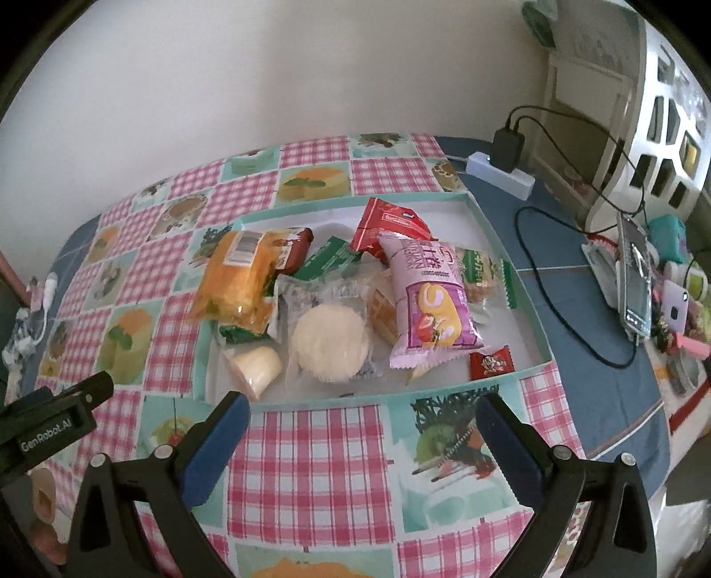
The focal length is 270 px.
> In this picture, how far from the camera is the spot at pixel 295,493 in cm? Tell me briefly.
16.1 cm.
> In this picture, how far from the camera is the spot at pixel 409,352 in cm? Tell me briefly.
15.5 cm.
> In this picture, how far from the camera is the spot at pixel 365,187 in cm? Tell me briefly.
36.4 cm.
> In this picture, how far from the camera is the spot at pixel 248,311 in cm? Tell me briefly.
20.2 cm.
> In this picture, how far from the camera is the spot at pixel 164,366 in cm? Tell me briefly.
22.8 cm.
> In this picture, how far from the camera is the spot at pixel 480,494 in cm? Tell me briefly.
15.0 cm.
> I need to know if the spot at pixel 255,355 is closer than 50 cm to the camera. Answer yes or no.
Yes.
